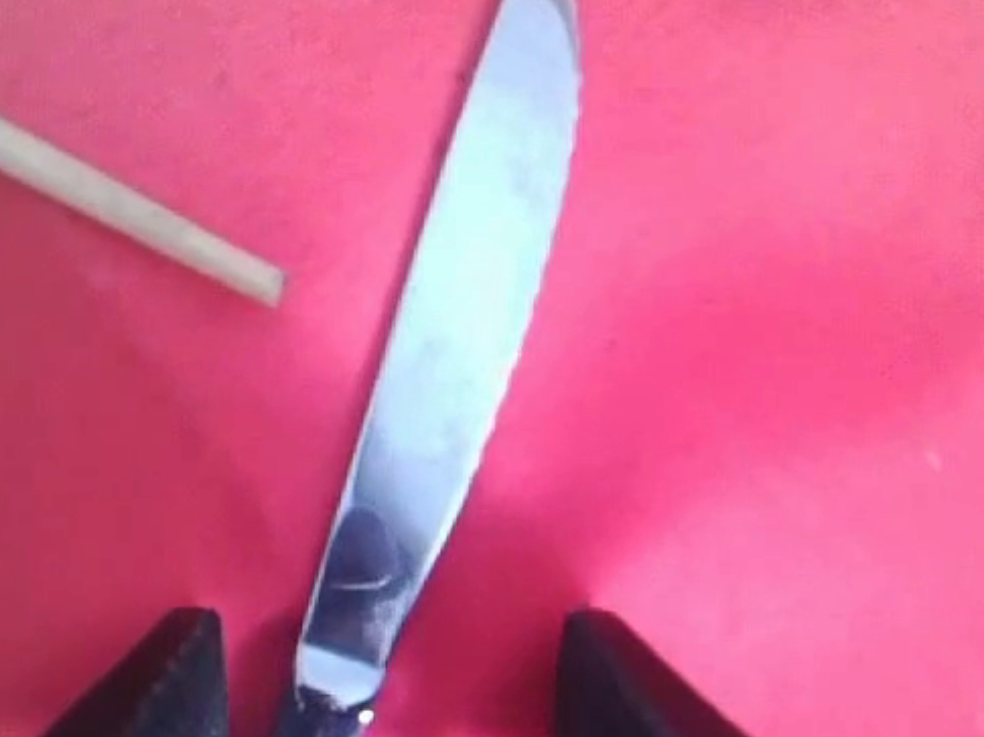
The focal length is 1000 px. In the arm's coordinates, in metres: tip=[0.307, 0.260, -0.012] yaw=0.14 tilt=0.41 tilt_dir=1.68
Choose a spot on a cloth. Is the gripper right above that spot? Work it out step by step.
Cloth: at (23, 439)
Going straight down, the gripper lands at: (383, 666)
Error right in the picture ≈ -0.046 m
Error up in the picture ≈ 0.028 m
Picture right, in the arm's axes = (cos(yaw), sin(yaw)) = (cos(0.14), sin(0.14)) = (0.990, 0.140)
Picture up, in the arm's axes = (-sin(yaw), cos(yaw)) = (-0.140, 0.990)
Move = error right * picture right + error up * picture up = -0.046 * (0.990, 0.140) + 0.028 * (-0.140, 0.990) = (-0.049, 0.021) m
Goal = tip + move = (0.307, 0.260) + (-0.049, 0.021) = (0.258, 0.281) m
Distance to move = sqrt((-0.049)^2 + 0.021^2) = 0.053 m
Lined up (within 0.02 m)? 0.053 >= 0.02, so no
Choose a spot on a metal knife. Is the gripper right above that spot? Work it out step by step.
Metal knife: at (494, 216)
Going straight down, the gripper lands at: (383, 666)
Error right in the picture ≈ 0.014 m
Error up in the picture ≈ 0.058 m
Picture right, in the arm's axes = (cos(yaw), sin(yaw)) = (cos(0.14), sin(0.14)) = (0.990, 0.140)
Picture up, in the arm's axes = (-sin(yaw), cos(yaw)) = (-0.140, 0.990)
Move = error right * picture right + error up * picture up = 0.014 * (0.990, 0.140) + 0.058 * (-0.140, 0.990) = (0.006, 0.059) m
Goal = tip + move = (0.307, 0.260) + (0.006, 0.059) = (0.313, 0.319) m
Distance to move = sqrt(0.006^2 + 0.059^2) = 0.059 m
Lined up (within 0.02 m)? 0.059 >= 0.02, so no
